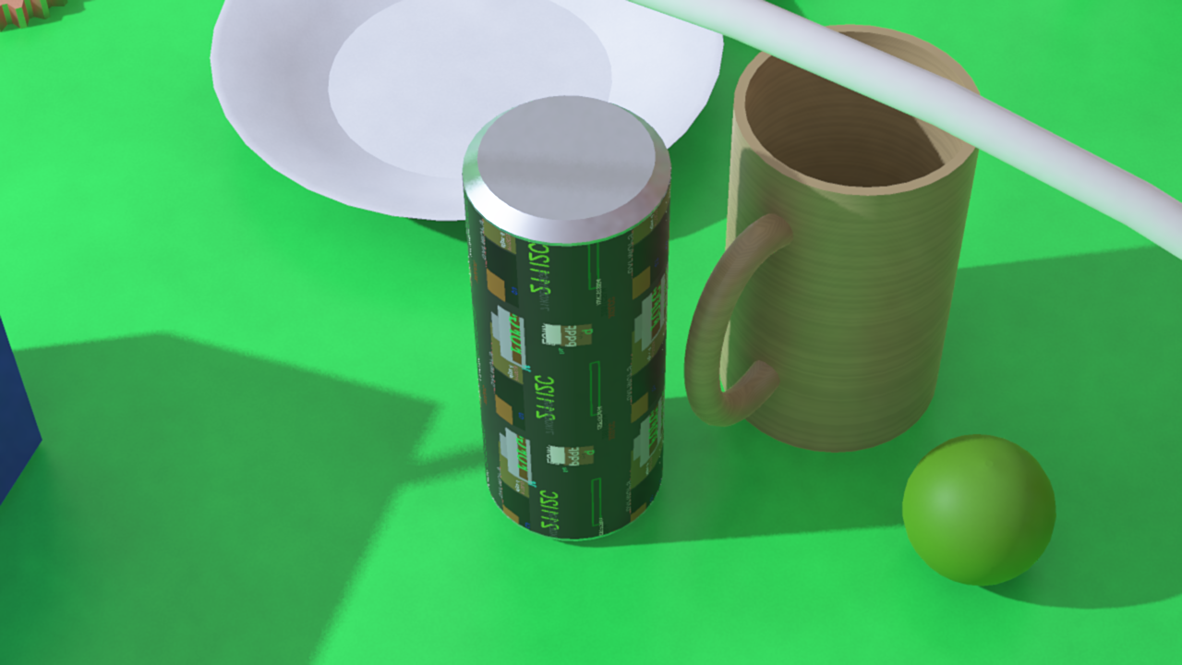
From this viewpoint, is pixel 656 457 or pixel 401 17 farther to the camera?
pixel 401 17

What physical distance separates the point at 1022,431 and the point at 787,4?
8.24 inches

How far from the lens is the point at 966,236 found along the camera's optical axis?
0.69 metres

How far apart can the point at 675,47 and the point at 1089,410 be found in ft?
0.64

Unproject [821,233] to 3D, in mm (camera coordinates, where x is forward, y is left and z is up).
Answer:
(563, -62, 27)

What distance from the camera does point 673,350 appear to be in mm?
660

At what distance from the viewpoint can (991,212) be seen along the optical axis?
27.49 inches

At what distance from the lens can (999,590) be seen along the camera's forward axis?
0.60 m

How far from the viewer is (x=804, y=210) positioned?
0.56 metres

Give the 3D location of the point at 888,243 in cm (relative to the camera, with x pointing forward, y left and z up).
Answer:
(56.4, -8.0, 2.4)

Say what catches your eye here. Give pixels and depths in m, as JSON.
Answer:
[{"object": "can", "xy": [570, 311], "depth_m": 0.531}, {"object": "ball", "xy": [979, 510], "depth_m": 0.571}]

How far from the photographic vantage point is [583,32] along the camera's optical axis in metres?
0.75

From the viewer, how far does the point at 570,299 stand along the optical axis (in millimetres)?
528

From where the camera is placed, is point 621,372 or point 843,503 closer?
point 621,372

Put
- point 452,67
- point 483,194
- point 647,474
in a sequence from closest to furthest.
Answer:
1. point 483,194
2. point 647,474
3. point 452,67

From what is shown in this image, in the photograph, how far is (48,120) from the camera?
73.2cm

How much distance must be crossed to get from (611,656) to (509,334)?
103 millimetres

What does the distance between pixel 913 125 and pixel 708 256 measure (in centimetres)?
10.2
